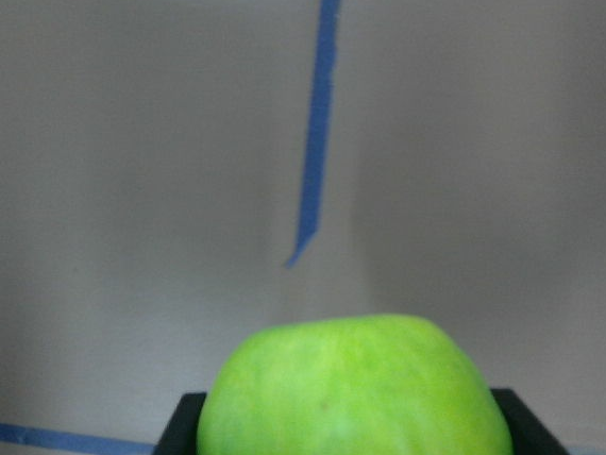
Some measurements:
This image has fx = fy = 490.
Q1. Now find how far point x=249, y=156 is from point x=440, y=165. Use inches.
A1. 3.4

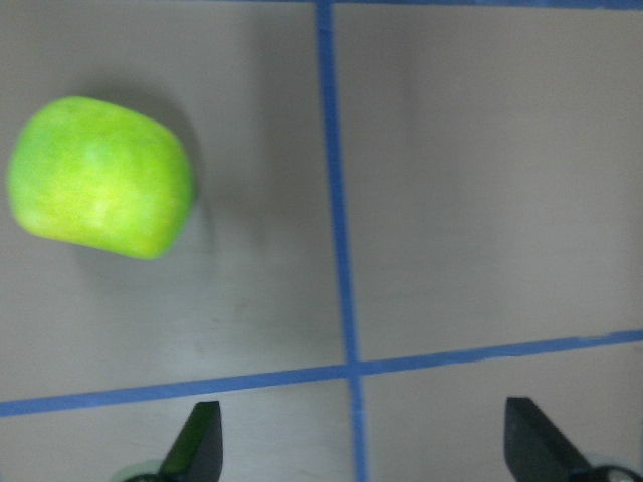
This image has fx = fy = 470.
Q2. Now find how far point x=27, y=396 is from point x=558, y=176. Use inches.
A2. 14.8

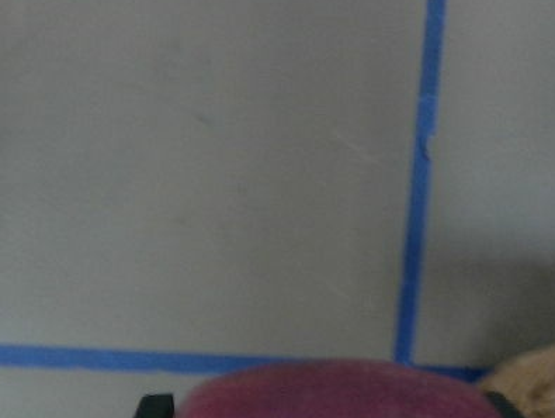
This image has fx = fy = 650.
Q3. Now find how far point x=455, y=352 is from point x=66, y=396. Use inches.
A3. 7.3

